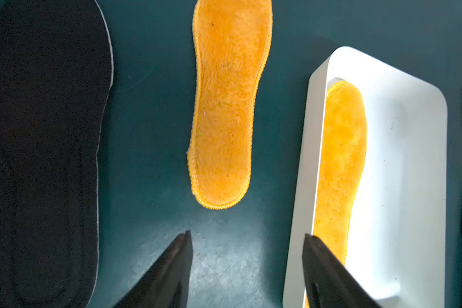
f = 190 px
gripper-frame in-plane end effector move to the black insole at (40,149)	5.8 in left; 0.8 in up
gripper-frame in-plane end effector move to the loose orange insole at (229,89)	0.7 in left; 1.7 in up
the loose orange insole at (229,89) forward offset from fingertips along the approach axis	4.7 in
